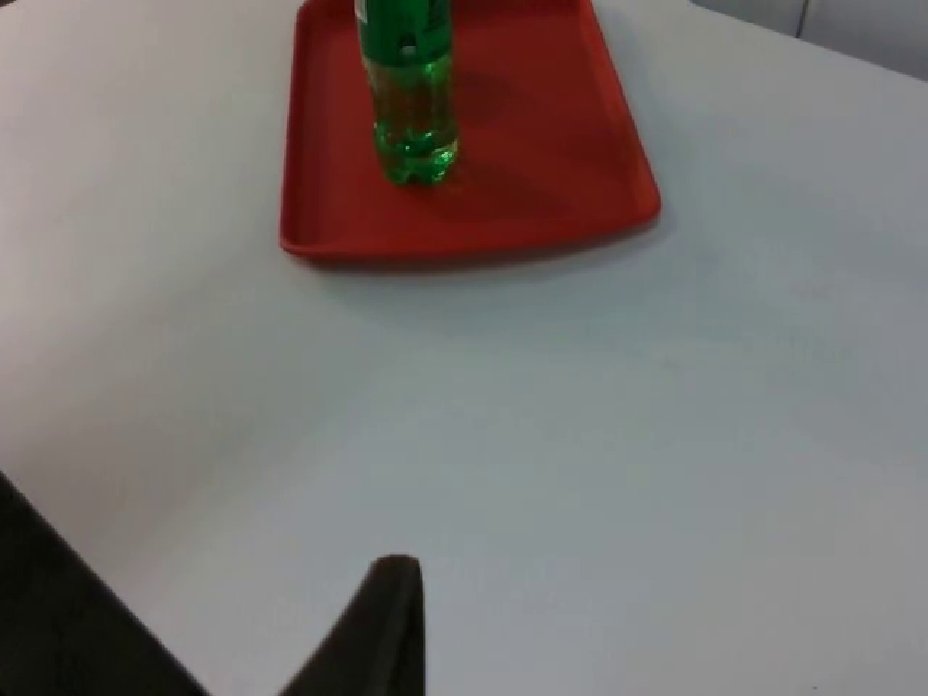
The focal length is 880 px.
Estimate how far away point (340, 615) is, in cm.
42.1
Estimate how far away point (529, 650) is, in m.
0.405
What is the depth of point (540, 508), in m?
0.454
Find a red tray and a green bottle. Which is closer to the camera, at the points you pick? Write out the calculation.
Red tray: pixel (553, 170), depth ≈ 63.5 cm
Green bottle: pixel (403, 32), depth ≈ 54.3 cm
Comparison: 54.3 < 63.5
Answer: green bottle
